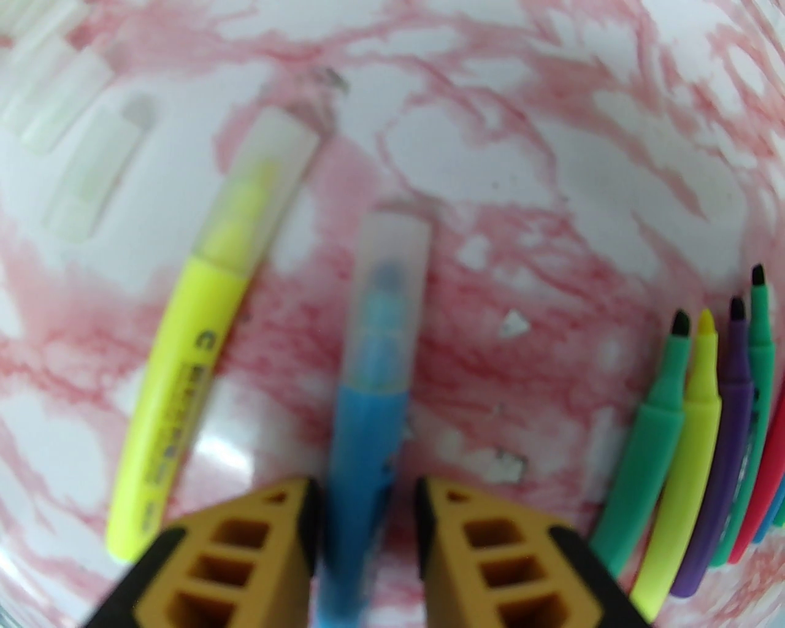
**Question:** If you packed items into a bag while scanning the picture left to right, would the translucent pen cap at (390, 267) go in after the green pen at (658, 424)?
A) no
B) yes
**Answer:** A)

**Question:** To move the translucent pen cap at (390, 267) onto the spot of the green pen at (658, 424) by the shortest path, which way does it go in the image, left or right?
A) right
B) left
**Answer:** A)

